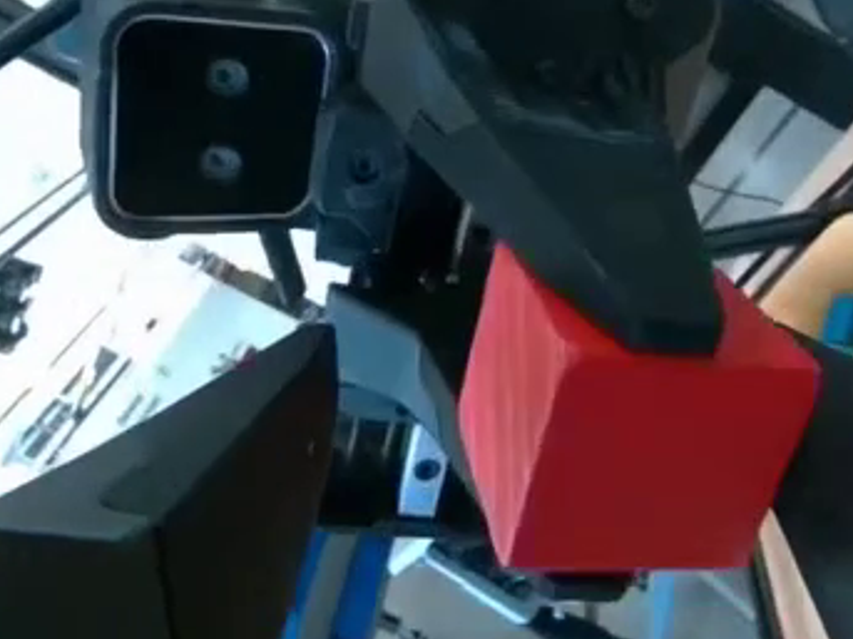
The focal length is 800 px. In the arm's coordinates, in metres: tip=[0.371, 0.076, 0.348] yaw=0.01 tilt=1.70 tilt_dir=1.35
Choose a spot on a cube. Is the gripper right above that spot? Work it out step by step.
Cube: pixel (630, 428)
Where the gripper would land: (542, 361)
Error right in the image ~ 0.004 m
Error up in the image ~ -0.026 m
Image right, in the arm's axes = (cos(yaw), sin(yaw)) = (cos(0.01), sin(0.01)) = (1.000, 0.010)
Image up, in the arm's axes = (-sin(yaw), cos(yaw)) = (-0.010, 1.000)
Move = error right * image right + error up * image up = 0.004 * (1.000, 0.010) + (-0.026) * (-0.010, 1.000) = (0.004, -0.026) m
Goal = tip + move = (0.371, 0.076) + (0.004, -0.026) = (0.375, 0.050) m
Distance to move = sqrt(0.004**2 + (-0.026)**2) = 0.026 m
Lined up (within 0.02 m)? 0.026 >= 0.02, so no
